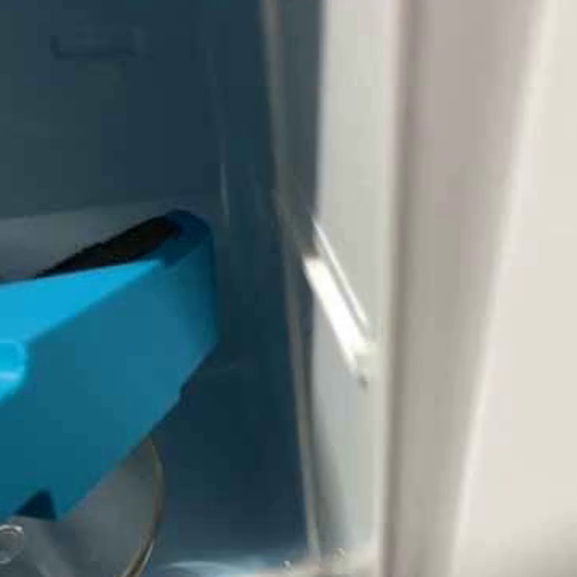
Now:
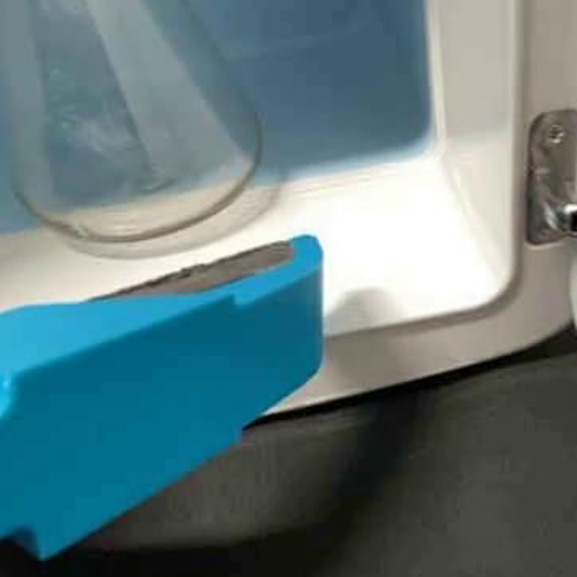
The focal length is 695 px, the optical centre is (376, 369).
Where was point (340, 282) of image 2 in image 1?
out of view
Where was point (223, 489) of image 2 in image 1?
out of view
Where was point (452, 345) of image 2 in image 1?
out of view
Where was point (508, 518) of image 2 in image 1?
out of view
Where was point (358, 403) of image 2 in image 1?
out of view
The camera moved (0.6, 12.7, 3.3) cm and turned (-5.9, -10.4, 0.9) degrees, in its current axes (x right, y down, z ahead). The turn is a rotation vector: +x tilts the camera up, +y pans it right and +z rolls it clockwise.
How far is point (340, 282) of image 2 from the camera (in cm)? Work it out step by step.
In image 1: out of view, so can't triangulate
Depth: about 20.5 cm
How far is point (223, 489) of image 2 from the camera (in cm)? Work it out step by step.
In image 1: out of view, so can't triangulate
Depth: about 19.5 cm
